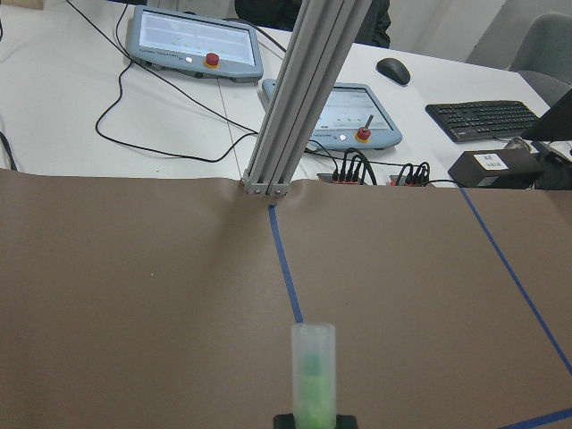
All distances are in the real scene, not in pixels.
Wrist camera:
Prompt: Straight-line distance, the spot at (x=289, y=318) to the spot at (x=110, y=195)?
Response: About 11 inches.

Prompt: The spot at (x=266, y=388) vs the spot at (x=110, y=195): is the first one farther from the camera? Answer yes or no.
Response: No.

Prompt: Find the real distance, not the image one, between the spot at (x=102, y=243) and the spot at (x=266, y=388).
Response: About 10 inches.

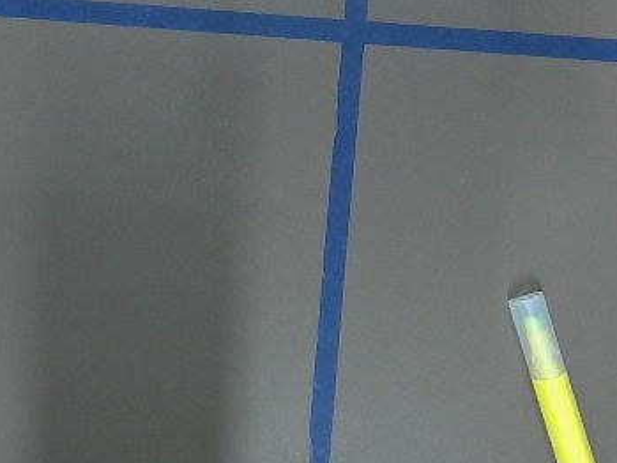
Prompt: Straight-line distance, the spot at (x=439, y=262) to the spot at (x=612, y=288)?
Response: About 3 inches.

Prompt: Find the real distance, not the image one, between the spot at (x=458, y=292) and the spot at (x=534, y=426).
Response: About 3 inches.

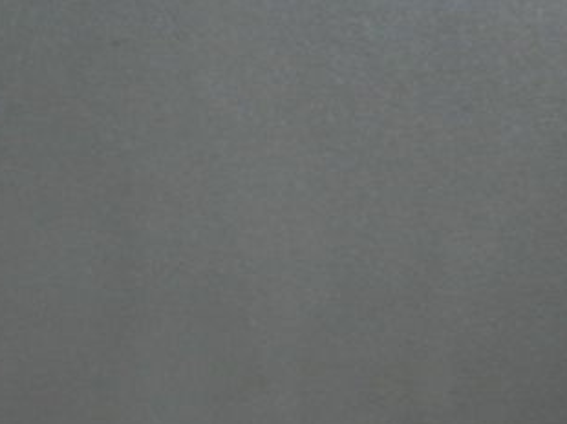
Prompt: Straight-line distance, the spot at (x=395, y=366) to the spot at (x=96, y=392)?
Response: About 2 inches.

Prompt: Find the real distance, not the image one, between the spot at (x=266, y=53) and the spot at (x=116, y=52).
Response: About 1 inch.

